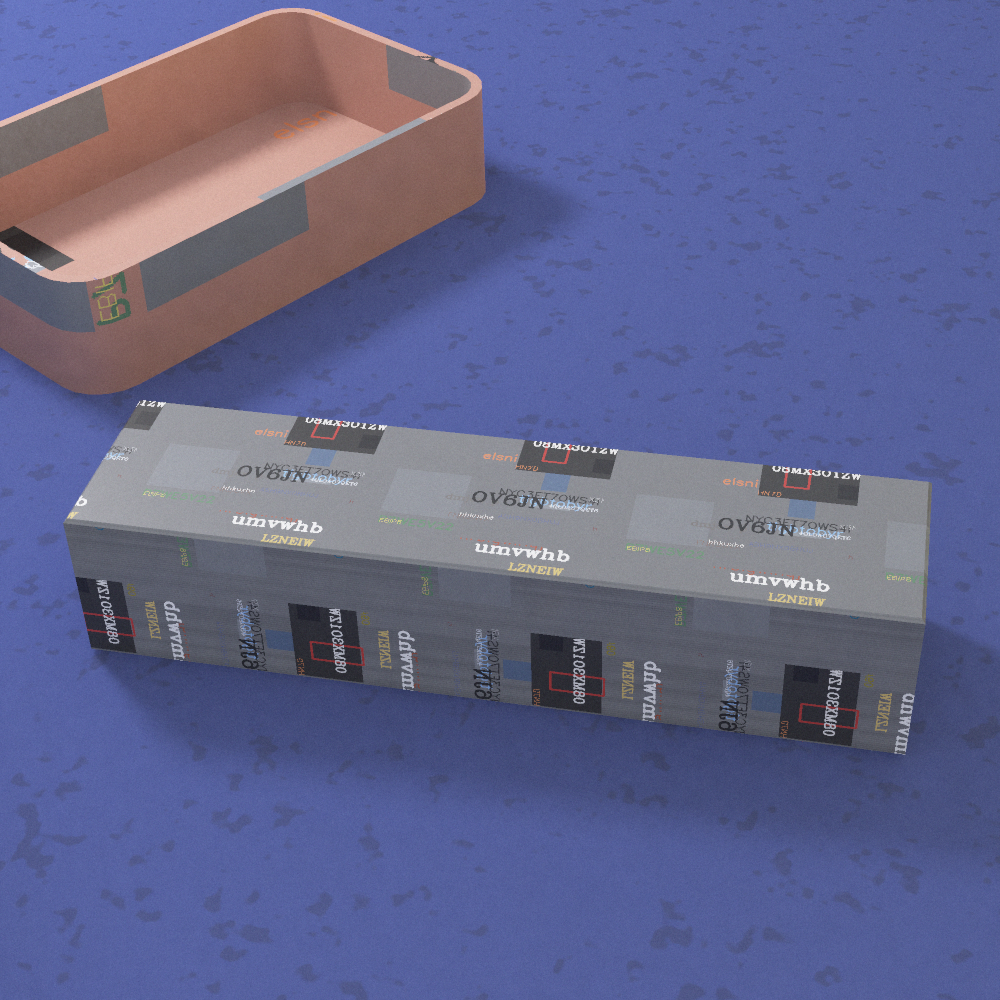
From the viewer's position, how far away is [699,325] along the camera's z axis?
0.501m

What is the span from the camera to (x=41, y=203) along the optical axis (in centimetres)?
55.2

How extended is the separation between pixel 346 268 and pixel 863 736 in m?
0.225

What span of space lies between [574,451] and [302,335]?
0.132m

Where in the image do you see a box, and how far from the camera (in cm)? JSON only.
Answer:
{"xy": [511, 571], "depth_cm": 36.6}

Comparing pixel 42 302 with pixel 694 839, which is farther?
pixel 42 302

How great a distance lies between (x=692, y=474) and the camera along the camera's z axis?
1.274 feet

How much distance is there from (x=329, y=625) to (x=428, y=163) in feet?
0.638

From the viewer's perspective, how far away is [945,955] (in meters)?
0.335

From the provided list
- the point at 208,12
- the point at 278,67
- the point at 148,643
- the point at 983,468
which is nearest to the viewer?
the point at 148,643

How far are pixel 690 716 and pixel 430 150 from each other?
22.0 centimetres

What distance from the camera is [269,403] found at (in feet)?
1.567

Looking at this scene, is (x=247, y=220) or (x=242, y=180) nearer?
(x=247, y=220)

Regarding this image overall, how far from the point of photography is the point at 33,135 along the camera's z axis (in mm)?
540

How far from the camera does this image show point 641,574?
1.193 feet

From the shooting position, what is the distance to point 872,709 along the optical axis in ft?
1.205

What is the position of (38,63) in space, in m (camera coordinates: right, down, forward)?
(-0.161, -0.153, 0.644)

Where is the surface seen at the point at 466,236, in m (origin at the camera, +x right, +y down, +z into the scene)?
(-0.010, -0.078, 0.542)
